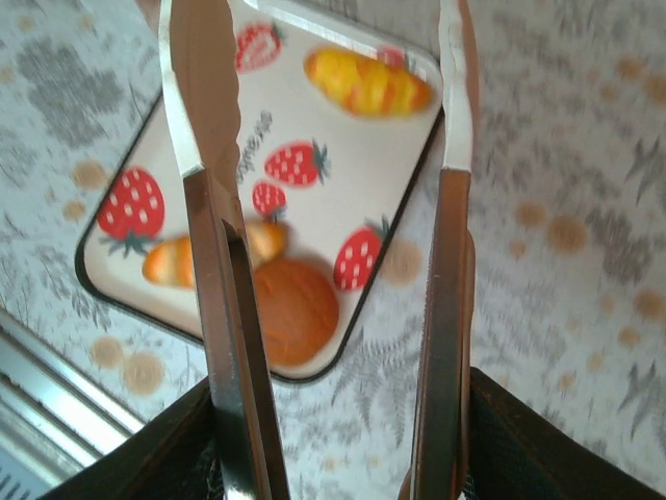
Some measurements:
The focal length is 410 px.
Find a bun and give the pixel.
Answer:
x=297, y=314
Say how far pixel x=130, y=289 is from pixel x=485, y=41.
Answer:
Between pixel x=130, y=289 and pixel x=485, y=41, the distance is 0.443 m.
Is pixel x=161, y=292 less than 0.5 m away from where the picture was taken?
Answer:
Yes.
